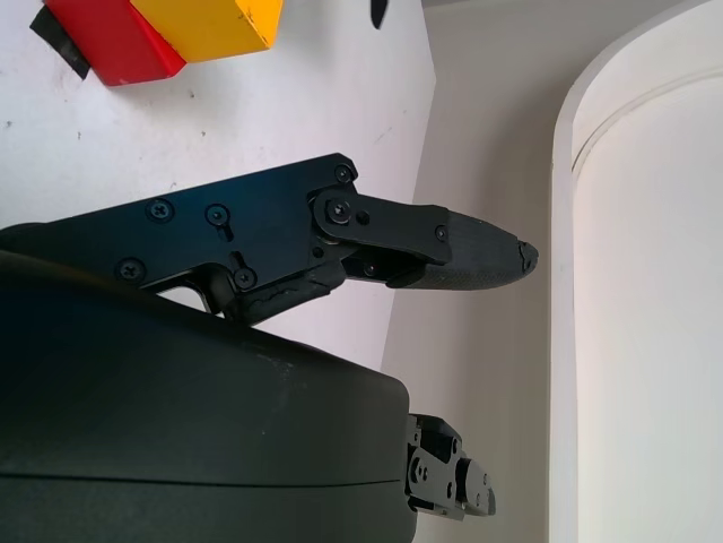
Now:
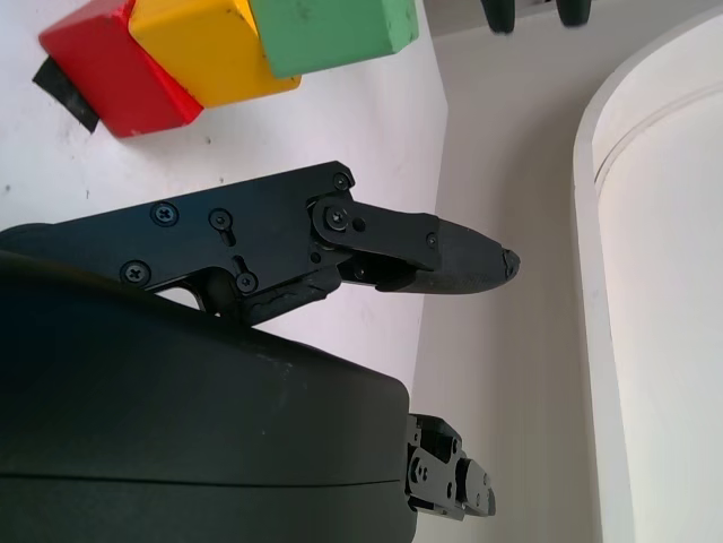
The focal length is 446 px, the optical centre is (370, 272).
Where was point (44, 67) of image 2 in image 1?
[40, 15]
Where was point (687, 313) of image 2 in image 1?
[648, 292]
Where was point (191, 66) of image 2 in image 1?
[175, 23]
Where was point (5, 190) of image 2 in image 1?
[6, 125]
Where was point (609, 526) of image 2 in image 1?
[554, 477]
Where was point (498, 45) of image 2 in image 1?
[492, 19]
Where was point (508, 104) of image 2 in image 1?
[498, 80]
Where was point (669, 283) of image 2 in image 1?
[634, 262]
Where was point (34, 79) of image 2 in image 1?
[31, 26]
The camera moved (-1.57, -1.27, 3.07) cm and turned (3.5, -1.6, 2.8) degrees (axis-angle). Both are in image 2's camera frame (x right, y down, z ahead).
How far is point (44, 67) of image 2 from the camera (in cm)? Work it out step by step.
Same point in image 1: (40, 15)
Lens distortion: small
Without the rotation = (40, 15) rotated by (-3.5, 1.6, -2.8) degrees = (58, 70)
Shift in x = 58 - 44 = 14 px
Pixels from centre = 58 - 370 = -312 px
Depth = (focal length * move right - pixels from centre * move ahead) / shift = (446 * (-1.57) - (-312) * 3.07) / 14 = (-700.22 - (-957.84)) / 14 = 257.62 / 14 = 18.4 cm
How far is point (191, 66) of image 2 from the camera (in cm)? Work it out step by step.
Same point in image 1: (175, 23)
Lens distortion: small
Without the rotation = (175, 23) rotated by (-3.5, 1.6, -2.8) degrees = (185, 69)
Shift in x = 185 - 191 = -6 px, too small to triangulate
Depth: about 17.6 cm
